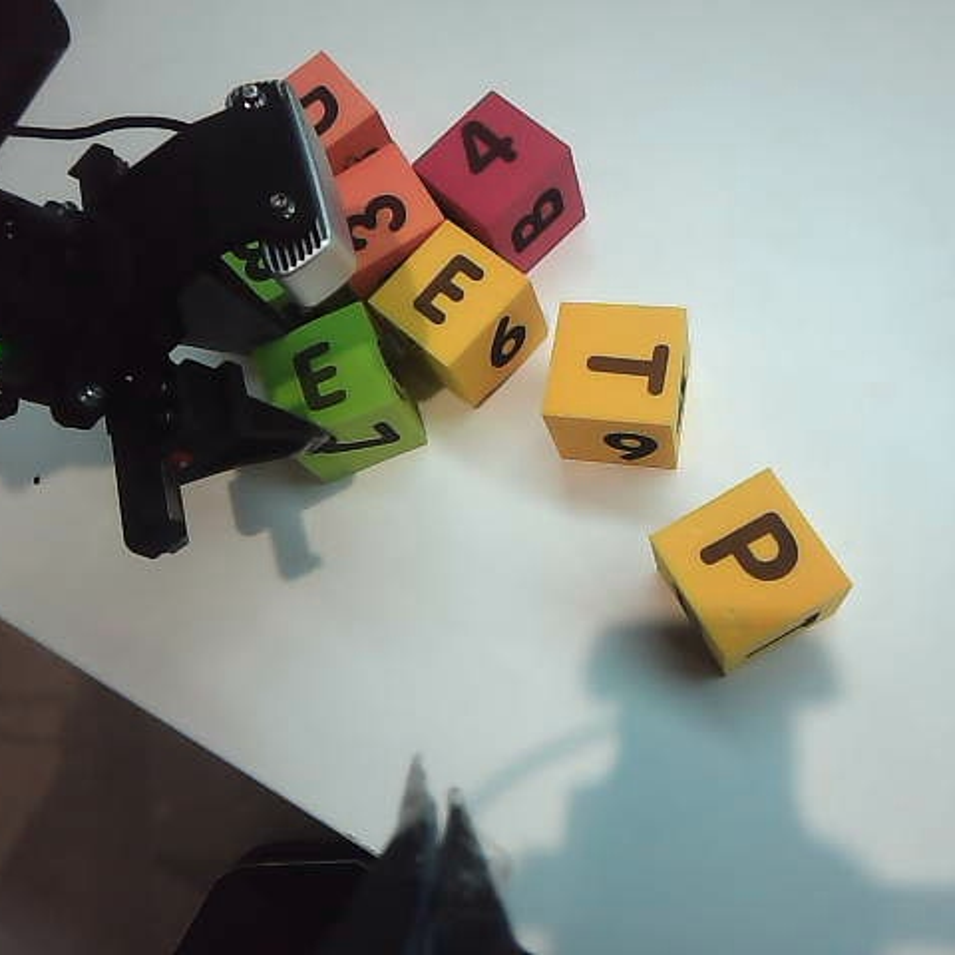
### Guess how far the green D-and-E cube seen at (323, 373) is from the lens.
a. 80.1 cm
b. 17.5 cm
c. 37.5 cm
c.

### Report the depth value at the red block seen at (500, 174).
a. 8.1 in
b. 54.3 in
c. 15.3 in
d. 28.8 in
c.

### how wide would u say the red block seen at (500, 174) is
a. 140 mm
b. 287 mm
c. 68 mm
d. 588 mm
c.

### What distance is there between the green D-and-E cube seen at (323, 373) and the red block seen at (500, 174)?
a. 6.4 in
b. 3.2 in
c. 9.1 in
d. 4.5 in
d.

